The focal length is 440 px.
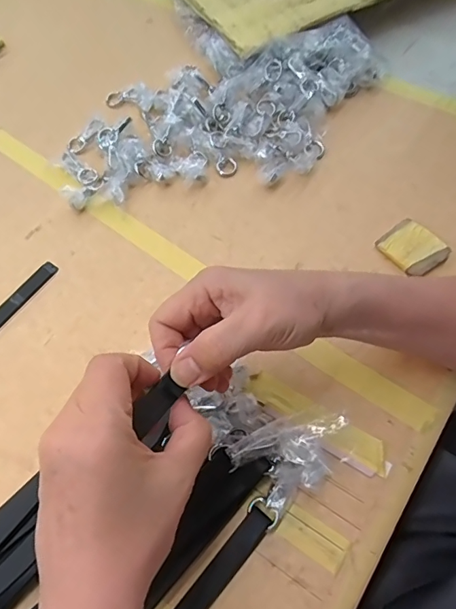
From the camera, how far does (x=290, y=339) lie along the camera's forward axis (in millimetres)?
259

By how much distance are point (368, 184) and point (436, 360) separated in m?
0.213

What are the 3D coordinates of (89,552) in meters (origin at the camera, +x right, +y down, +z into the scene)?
(-0.063, 0.112, 0.195)

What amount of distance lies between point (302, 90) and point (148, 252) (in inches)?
10.14

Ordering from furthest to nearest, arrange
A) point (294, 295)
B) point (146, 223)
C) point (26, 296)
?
point (146, 223) → point (26, 296) → point (294, 295)

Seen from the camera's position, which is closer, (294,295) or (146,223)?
(294,295)

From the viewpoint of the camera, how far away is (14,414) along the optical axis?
0.355 meters

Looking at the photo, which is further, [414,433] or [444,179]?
[444,179]

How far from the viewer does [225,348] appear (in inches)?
9.59

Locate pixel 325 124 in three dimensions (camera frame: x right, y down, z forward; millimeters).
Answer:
(107, -200, 501)

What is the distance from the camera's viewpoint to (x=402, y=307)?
0.299m

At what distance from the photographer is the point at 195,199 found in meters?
0.457

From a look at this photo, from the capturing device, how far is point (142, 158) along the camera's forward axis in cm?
46.9

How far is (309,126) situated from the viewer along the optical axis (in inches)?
19.25

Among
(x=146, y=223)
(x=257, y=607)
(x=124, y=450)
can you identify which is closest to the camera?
(x=124, y=450)

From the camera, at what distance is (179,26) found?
582 millimetres

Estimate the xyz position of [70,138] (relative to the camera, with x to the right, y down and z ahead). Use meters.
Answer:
(-0.179, -0.188, 0.492)

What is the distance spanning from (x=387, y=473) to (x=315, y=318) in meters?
0.146

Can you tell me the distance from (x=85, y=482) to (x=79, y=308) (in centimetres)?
23.2

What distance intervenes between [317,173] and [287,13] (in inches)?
8.28

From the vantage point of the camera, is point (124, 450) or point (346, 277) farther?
point (346, 277)

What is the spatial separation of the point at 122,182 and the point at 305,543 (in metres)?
0.360

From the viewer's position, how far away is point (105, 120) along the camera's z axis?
1.705 ft
